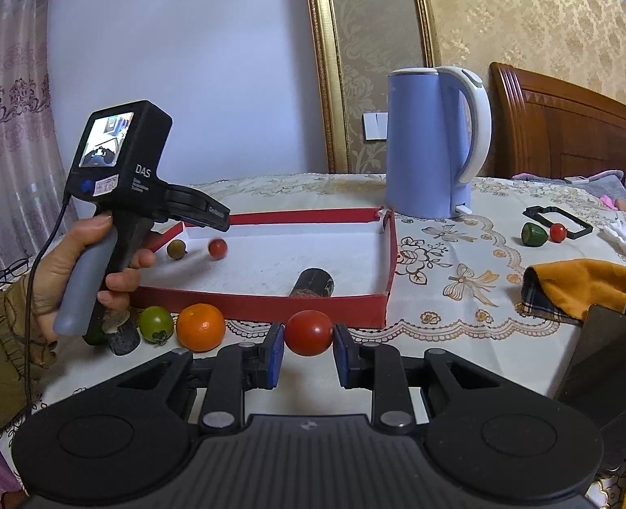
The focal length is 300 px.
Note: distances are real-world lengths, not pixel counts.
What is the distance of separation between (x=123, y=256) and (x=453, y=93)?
439 mm

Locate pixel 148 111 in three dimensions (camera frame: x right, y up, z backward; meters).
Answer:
(-0.118, 0.104, -0.177)

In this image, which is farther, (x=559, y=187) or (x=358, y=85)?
(x=358, y=85)

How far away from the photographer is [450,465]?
0.040 metres

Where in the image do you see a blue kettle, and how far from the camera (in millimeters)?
[424,142], 393 millimeters

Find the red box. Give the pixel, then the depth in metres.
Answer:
[267, 306], 0.250 metres

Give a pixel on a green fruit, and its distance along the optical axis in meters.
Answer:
(533, 233), 0.316 meters

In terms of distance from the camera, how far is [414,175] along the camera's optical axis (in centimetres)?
42.2

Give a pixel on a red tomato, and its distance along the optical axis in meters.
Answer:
(309, 332), 0.128 meters

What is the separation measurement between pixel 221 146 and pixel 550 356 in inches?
43.66

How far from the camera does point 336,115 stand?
876mm

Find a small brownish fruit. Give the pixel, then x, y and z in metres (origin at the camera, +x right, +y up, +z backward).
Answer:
[176, 248], at (-0.188, 0.008, -0.386)

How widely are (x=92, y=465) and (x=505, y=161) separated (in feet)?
3.844

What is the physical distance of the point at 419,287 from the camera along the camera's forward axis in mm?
285

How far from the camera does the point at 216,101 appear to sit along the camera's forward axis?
3.121 ft

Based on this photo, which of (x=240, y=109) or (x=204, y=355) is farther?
(x=240, y=109)

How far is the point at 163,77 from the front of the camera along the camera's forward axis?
0.898 metres

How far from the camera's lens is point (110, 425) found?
0.045 metres

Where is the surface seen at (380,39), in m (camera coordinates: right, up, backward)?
(0.217, 0.685, -0.768)

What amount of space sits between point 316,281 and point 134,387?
199 millimetres

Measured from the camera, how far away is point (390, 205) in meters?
0.488

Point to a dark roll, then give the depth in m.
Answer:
(311, 284), 0.255 m

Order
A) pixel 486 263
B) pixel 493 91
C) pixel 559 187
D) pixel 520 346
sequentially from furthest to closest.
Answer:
pixel 493 91
pixel 559 187
pixel 486 263
pixel 520 346
